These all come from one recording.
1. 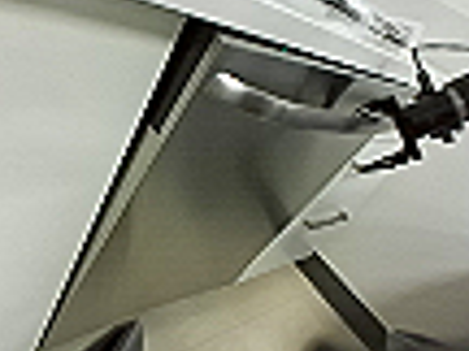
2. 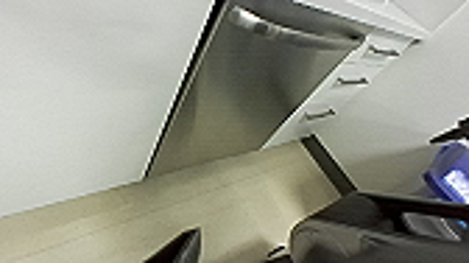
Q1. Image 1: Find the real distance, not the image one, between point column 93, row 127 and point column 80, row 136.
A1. Just about 1.8 cm.

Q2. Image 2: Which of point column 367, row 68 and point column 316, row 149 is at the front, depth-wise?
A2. Closer: point column 367, row 68

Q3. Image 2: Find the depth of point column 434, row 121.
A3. It's roughly 114.6 cm from the lens.

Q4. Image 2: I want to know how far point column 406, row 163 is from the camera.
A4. The camera is 126.3 cm from point column 406, row 163.

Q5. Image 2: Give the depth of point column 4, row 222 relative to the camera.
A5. Approximately 76.7 cm.

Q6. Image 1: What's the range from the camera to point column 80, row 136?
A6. I'd estimate 44.2 cm.

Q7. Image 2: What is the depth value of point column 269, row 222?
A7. Looks like 117.9 cm.

